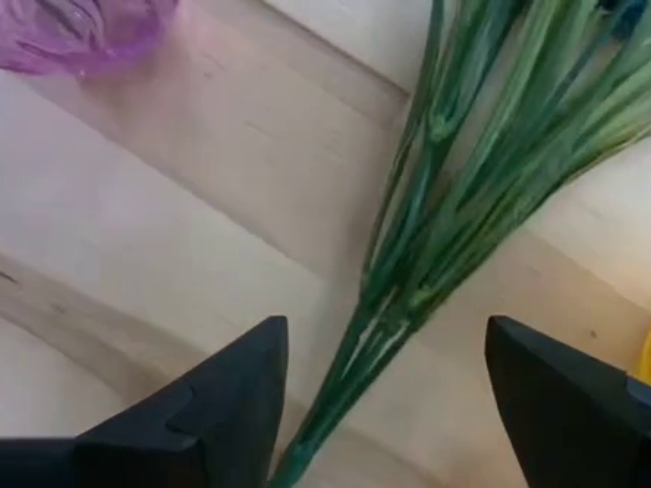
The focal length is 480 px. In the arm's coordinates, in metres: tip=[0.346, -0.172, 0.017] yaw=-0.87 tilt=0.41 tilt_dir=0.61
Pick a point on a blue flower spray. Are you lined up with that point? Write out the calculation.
Blue flower spray: pixel (444, 249)
Where the gripper would land: (388, 329)
Gap right in the image ~ 0.015 m
Gap up in the image ~ 0.021 m
Image right, in the arm's axes = (cos(yaw), sin(yaw)) = (cos(-0.87), sin(-0.87)) = (0.645, -0.764)
Image up, in the arm's axes = (-sin(yaw), cos(yaw)) = (0.764, 0.645)
Move = gap right * image right + gap up * image up = 0.015 * (0.645, -0.764) + 0.021 * (0.764, 0.645) = (0.026, 0.002) m
Target = tip + move = (0.346, -0.172) + (0.026, 0.002) = (0.372, -0.170) m
Length of the move = sqrt(0.026**2 + 0.002**2) = 0.026 m
Lined up (within 0.02 m)? 0.026 >= 0.02, so no
